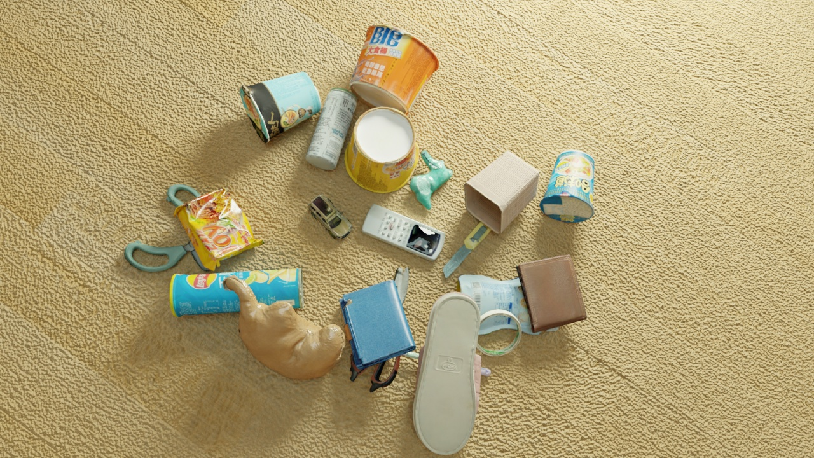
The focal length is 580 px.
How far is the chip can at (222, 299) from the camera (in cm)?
98.0
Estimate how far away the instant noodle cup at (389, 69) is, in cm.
107.6
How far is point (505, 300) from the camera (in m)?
1.019
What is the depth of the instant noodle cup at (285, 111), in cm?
106.3
